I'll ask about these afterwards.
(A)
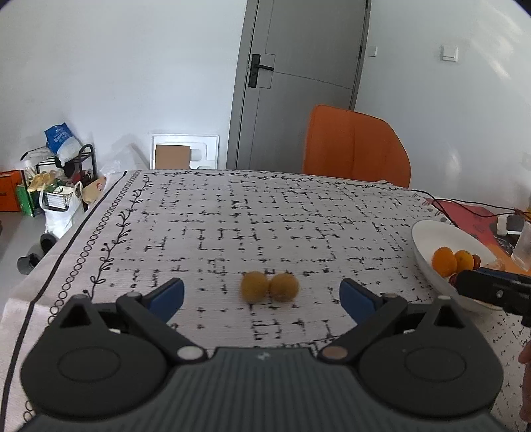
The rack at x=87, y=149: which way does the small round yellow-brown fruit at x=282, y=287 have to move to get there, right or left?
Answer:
Left
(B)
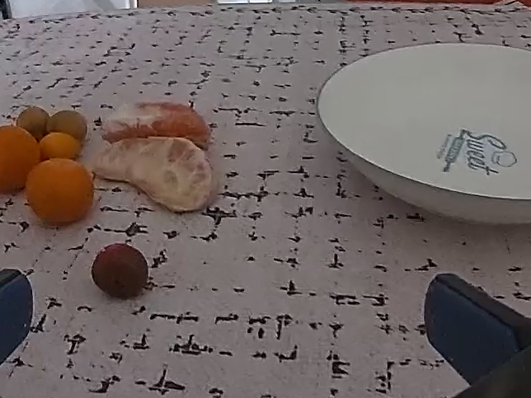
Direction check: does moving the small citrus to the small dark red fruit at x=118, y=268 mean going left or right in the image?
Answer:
Right
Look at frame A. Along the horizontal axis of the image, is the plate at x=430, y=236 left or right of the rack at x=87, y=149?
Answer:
Right
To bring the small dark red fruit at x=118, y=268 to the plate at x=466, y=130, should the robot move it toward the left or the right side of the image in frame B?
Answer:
Right
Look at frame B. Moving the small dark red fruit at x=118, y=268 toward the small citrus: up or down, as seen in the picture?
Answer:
Up
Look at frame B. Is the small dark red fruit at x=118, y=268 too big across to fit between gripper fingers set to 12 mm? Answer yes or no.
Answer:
Yes
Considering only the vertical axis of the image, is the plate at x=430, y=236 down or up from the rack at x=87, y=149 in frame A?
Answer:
Down
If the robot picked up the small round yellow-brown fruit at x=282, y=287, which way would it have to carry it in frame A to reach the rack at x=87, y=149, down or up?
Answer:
Up
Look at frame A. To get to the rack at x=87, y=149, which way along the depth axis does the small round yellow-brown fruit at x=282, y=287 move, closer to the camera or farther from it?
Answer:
Farther
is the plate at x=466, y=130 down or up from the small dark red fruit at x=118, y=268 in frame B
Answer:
Up
